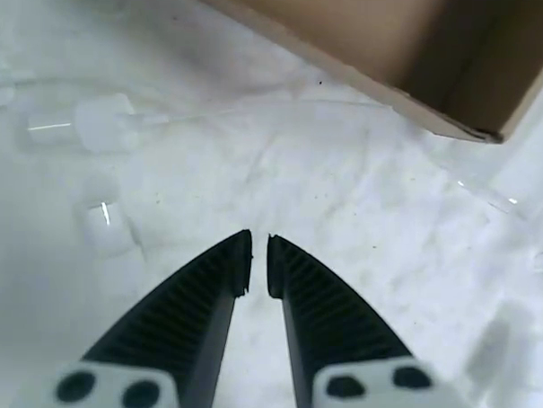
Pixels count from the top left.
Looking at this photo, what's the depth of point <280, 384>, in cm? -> Somewhere near 21 centimetres.
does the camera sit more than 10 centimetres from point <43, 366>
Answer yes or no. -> yes
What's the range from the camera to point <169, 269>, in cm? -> Around 20 centimetres.
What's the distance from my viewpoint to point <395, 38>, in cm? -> Roughly 17 centimetres.
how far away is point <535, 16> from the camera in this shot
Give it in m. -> About 0.13 metres from the camera.
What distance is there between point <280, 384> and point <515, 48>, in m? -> approx 0.18 metres
